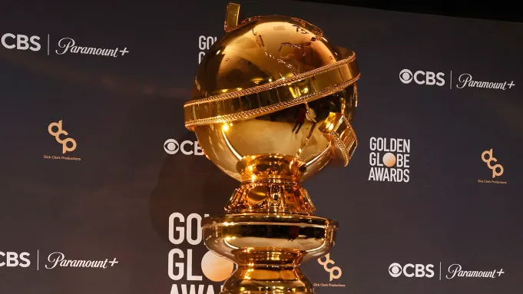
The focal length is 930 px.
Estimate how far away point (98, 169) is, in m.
3.66
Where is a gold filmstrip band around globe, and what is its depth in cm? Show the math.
Position in the image: (271, 94)
Opposite edges: (185, 119), (359, 71)
Size in pixels = √((359 - 185)² + (119 - 71)²) = 180 px
Physical size ≈ 58.8 cm
Distance from the camera = focal length · physical size / size in pixels = 930 · 58.8 / 180 = 303.8 cm
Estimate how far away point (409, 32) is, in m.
4.01
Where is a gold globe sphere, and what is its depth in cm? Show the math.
Position in the image: (273, 97)
Opposite edges: (186, 110), (355, 86)
Size in pixels = √((355 - 186)² + (110 - 86)²) = 171 px
Physical size ≈ 56.4 cm
Distance from the camera = focal length · physical size / size in pixels = 930 · 56.4 / 171 = 306.7 cm
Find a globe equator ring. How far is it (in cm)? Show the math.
Position in the image: (269, 107)
Opposite edges: (185, 127), (359, 77)
Size in pixels = √((359 - 185)² + (127 - 77)²) = 181 px
Physical size ≈ 58.9 cm
Distance from the camera = focal length · physical size / size in pixels = 930 · 58.9 / 181 = 302.6 cm
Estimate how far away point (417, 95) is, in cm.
398.5
